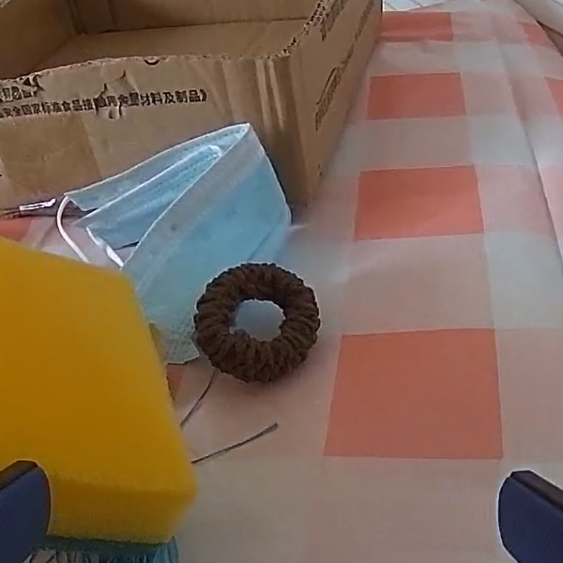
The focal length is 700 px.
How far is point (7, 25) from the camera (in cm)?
44.7
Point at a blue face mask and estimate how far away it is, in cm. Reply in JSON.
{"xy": [204, 206], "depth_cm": 26.6}
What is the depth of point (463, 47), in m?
0.438
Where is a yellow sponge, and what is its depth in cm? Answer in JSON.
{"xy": [37, 350], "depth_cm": 17.3}
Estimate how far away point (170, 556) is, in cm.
19.4
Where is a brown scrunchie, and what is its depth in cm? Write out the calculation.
Position in the image: (240, 355)
Opposite edges: (203, 293), (309, 350)
Size in pixels = sqrt((309 - 203)^2 + (350 - 293)^2) = 120 px
Real size: about 4.2 cm
Depth = focal length * real size / size in pixels = 700 * 4.2 / 120 = 24.5 cm
